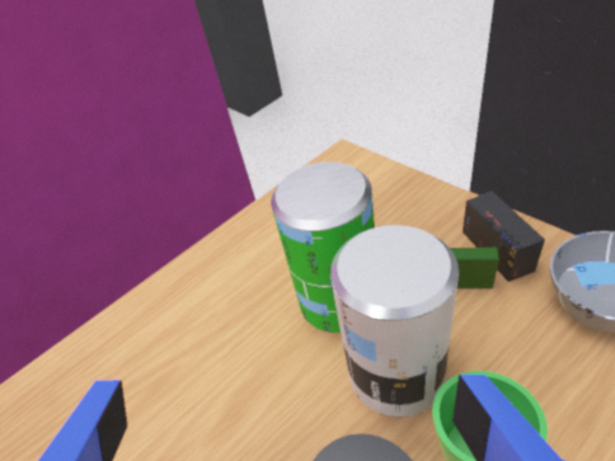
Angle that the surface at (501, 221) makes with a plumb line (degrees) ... 89
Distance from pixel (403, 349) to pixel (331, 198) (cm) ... 10
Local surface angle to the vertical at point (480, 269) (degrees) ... 0
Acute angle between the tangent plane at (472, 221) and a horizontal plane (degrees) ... 90
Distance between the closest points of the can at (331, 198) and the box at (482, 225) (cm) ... 9
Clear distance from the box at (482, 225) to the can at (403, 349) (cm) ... 9
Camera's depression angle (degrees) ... 43
